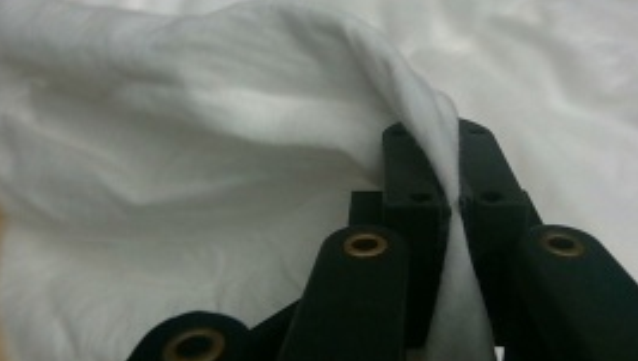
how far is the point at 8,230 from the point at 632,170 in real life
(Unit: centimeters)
30.1cm

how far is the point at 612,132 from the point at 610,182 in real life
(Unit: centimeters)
3.6cm

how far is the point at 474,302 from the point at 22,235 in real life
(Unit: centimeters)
23.1cm

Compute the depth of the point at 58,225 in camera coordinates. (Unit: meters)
0.240m

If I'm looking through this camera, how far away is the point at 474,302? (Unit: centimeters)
7.8cm

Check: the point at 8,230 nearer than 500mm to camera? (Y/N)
Y

